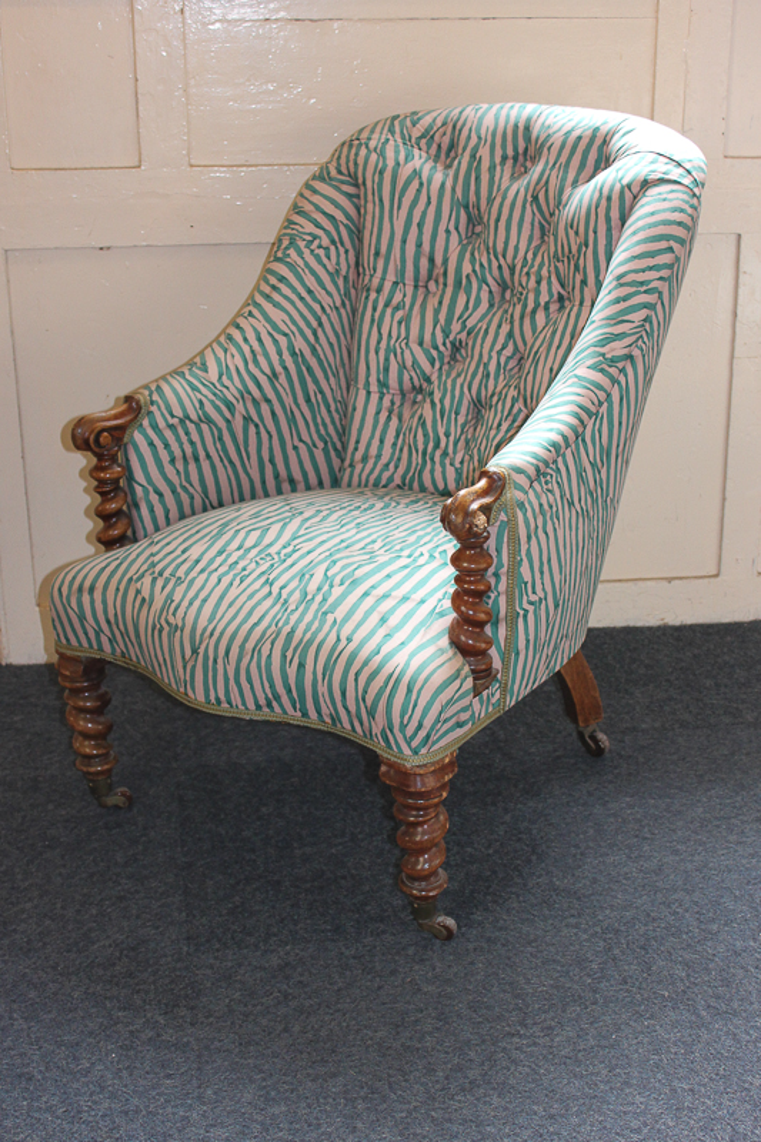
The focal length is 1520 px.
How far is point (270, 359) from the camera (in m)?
2.151
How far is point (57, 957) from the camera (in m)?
1.839
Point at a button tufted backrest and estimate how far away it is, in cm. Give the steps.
Location: (404, 310)
Edge pixels: (134, 520), (648, 122)
Apparent size = sqrt((648 - 134)^2 + (520 - 122)^2) = 650 px
Actual size ≈ 91.6 cm
Distance from the camera = focal length * actual size / apparent size = 1520 * 91.6 / 650 = 214.2 cm
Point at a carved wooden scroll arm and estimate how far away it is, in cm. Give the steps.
Location: (473, 573)
Edge pixels: (473, 695), (481, 473)
Apparent size = sqrt((481 - 473)^2 + (695 - 473)^2) = 222 px
Actual size ≈ 24.8 cm
Distance from the camera = focal length * actual size / apparent size = 1520 * 24.8 / 222 = 169.8 cm
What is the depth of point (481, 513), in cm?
166.9
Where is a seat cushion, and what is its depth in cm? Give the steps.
Location: (291, 613)
Edge pixels: (56, 583), (446, 634)
Apparent size = sqrt((446 - 56)^2 + (634 - 583)^2) = 393 px
Actual size ≈ 47.3 cm
Distance from the camera = focal length * actual size / apparent size = 1520 * 47.3 / 393 = 182.9 cm
